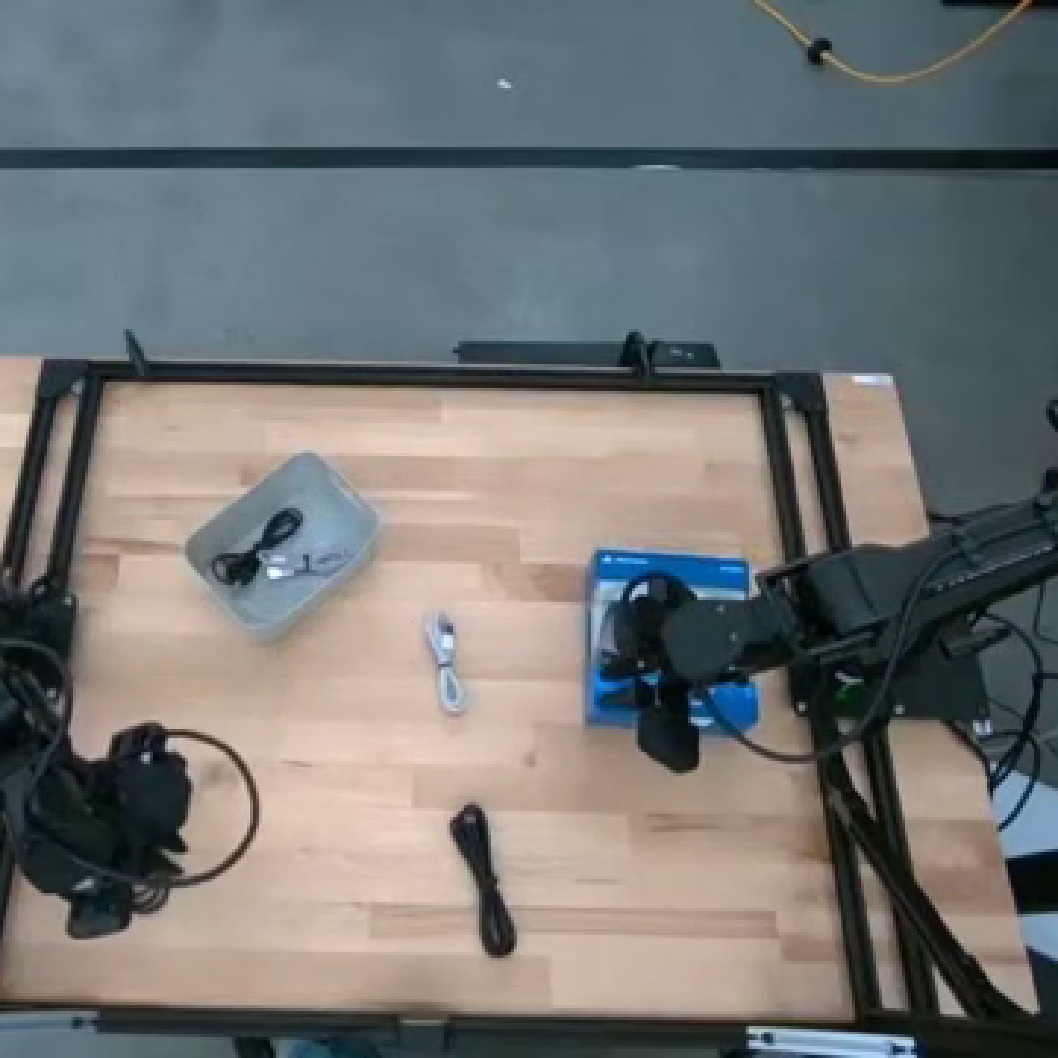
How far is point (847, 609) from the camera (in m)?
0.72
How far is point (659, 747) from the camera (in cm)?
78.6
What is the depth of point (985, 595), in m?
0.83
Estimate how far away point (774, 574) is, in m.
0.75
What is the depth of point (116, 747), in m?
0.83
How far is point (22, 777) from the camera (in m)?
0.67
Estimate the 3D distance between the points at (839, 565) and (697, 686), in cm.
16.4
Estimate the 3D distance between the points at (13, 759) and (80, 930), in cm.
15.2
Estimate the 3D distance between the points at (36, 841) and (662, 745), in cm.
49.0
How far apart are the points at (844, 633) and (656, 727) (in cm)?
17.1
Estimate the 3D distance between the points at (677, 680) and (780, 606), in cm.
12.5
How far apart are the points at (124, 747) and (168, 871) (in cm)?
11.3
